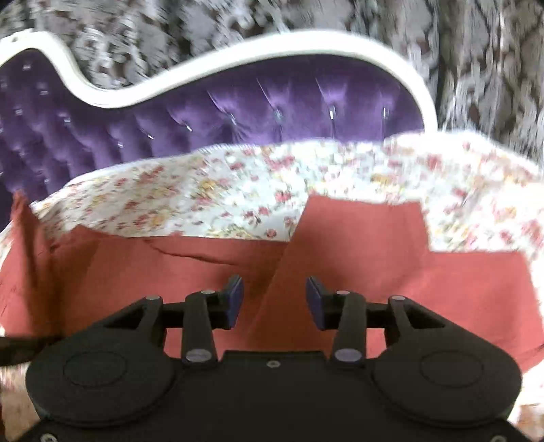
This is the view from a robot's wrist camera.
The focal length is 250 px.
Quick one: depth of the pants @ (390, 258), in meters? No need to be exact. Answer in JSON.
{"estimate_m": 0.23}
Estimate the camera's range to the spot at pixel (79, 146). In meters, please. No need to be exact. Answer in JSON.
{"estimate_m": 0.49}
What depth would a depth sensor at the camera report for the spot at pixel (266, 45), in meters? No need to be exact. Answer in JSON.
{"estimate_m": 0.39}
